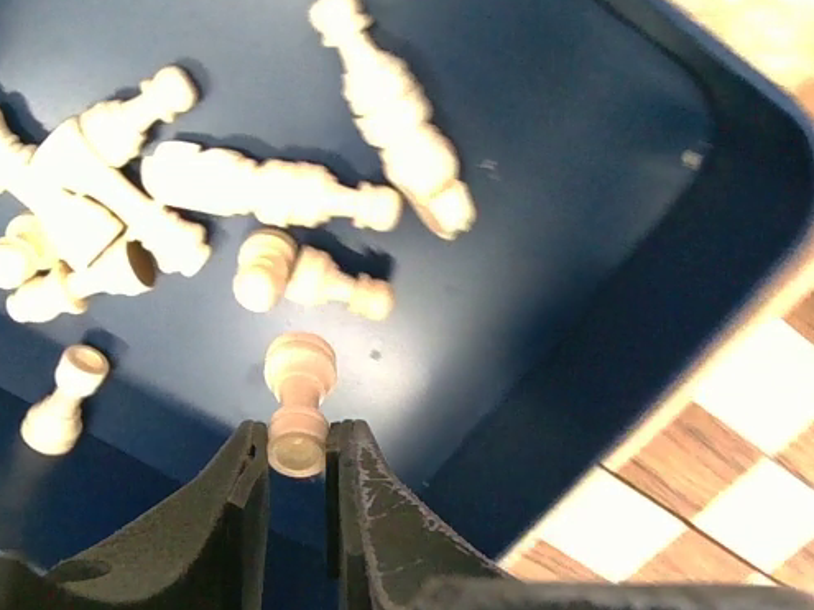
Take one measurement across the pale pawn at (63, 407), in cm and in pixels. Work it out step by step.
Actual size ≈ 3.5 cm
Edge pixels: (37, 451), (98, 350)
Apparent size = √((98 - 37)² + (451 - 350)²) = 118 px
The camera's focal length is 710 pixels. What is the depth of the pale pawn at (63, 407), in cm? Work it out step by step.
Depth = focal length · actual size / apparent size = 710 · 3.5 / 118 = 21.1 cm
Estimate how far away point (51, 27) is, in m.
0.17
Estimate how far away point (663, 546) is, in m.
0.20
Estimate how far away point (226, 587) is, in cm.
7.8
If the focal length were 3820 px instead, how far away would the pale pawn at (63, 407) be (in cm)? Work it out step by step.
Depth = focal length · actual size / apparent size = 3820 · 3.5 / 118 = 113.3 cm
